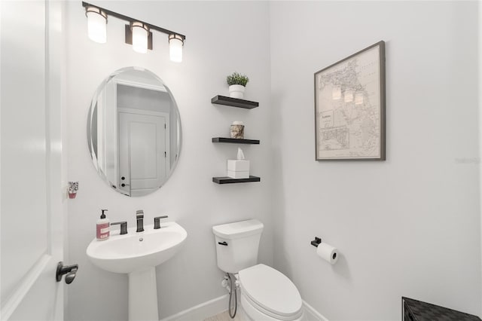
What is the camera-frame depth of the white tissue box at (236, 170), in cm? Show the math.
Edge pixels: (226, 169), (249, 169)
Actual size parallel to the image plane ≈ 19.1 cm
Apparent size = 249 − 226 = 23 px
Focal length ≈ 200 px
Distance = focal length × actual size / apparent size = 200 × 19.1 / 23 = 166.1 cm
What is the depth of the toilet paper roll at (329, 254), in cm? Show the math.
Edge pixels: (317, 246), (338, 259)
Actual size parallel to the image plane ≈ 16.3 cm
Apparent size = √((338 − 317)² + (259 − 246)²) = 25 px
Distance = focal length × actual size / apparent size = 200 × 16.3 / 25 = 130.4 cm
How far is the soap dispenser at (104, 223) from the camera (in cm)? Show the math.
Edge pixels: (103, 209), (103, 240)
Actual size parallel to the image plane ≈ 19.0 cm
Apparent size = 240 − 209 = 31 px
Distance = focal length × actual size / apparent size = 200 × 19.0 / 31 = 122.6 cm
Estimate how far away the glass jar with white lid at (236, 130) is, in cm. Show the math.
Edge pixels: (237, 120), (237, 138)
Actual size parallel to the image plane ≈ 15.1 cm
Apparent size = 138 − 120 = 18 px
Distance = focal length × actual size / apparent size = 200 × 15.1 / 18 = 167.8 cm
